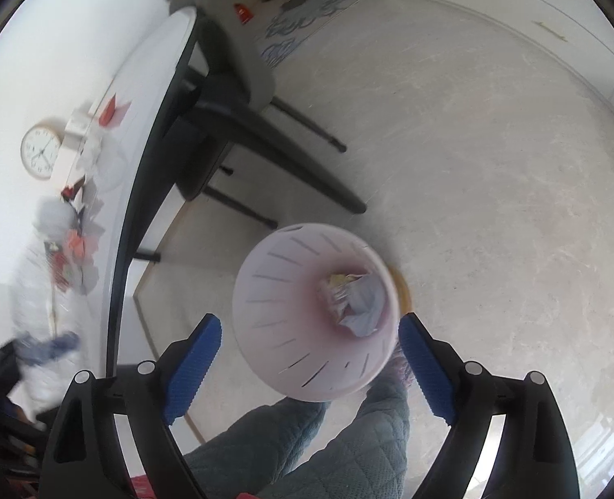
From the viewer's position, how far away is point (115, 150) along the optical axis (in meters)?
0.23

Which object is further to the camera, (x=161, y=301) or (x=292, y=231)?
(x=161, y=301)

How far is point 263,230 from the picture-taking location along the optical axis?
1.02 metres

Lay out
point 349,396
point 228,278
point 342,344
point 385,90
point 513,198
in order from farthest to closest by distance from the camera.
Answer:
point 228,278 → point 385,90 → point 349,396 → point 513,198 → point 342,344

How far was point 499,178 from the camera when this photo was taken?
2.065 ft

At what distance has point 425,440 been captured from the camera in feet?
2.03

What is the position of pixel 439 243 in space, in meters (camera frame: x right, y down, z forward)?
(0.411, -0.017, 0.710)

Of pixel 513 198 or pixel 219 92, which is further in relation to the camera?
pixel 513 198

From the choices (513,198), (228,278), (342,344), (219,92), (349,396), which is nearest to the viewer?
(219,92)

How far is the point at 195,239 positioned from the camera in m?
1.22

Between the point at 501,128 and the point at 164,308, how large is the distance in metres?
1.86

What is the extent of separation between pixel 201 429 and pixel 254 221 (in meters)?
1.22

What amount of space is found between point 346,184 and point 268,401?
0.92 meters

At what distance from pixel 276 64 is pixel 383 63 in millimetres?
647

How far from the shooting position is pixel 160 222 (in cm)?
132.9

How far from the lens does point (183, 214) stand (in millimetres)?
1307

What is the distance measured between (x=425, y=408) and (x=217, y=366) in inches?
36.16

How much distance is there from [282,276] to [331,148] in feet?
2.20

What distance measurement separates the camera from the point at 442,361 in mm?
72

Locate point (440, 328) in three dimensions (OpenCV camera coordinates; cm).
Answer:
(41.1, 24.3, 67.2)

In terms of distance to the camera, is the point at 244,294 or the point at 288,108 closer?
the point at 244,294

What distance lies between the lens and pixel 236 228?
109.1 centimetres

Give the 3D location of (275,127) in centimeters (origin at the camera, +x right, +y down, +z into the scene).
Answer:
(-5.6, -21.8, 41.3)
